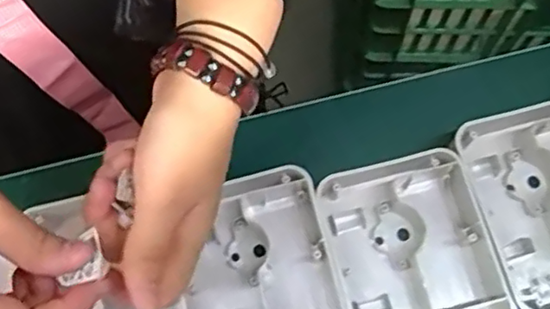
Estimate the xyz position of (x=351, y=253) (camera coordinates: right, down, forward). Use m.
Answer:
(0.053, 0.068, 0.430)

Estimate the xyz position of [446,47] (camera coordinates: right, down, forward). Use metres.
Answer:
(0.194, -0.122, 0.691)

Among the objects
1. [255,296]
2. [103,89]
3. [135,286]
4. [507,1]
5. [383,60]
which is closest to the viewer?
[135,286]

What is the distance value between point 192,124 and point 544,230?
273 mm

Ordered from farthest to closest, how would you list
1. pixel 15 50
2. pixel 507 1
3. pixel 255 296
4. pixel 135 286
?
pixel 507 1
pixel 255 296
pixel 15 50
pixel 135 286

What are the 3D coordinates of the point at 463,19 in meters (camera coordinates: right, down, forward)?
(0.191, -0.137, 0.619)

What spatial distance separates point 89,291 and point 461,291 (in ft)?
0.863

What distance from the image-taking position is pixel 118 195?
289 mm

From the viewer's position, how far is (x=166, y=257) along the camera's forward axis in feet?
0.893

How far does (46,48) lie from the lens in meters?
0.390

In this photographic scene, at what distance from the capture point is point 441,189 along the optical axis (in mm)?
427

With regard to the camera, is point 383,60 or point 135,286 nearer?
point 135,286

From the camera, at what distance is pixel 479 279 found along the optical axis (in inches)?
16.53

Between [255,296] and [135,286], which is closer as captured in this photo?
[135,286]

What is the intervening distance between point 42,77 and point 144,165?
0.601ft

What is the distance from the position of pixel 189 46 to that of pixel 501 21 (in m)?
0.439

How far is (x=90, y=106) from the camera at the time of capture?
1.584 ft

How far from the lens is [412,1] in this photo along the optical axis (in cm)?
56.9

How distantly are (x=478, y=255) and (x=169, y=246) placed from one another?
238 mm

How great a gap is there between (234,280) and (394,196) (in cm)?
12.3

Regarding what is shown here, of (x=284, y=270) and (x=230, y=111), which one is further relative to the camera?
(x=284, y=270)

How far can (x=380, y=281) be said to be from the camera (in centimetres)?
42.1

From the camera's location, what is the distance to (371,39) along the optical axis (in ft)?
2.238
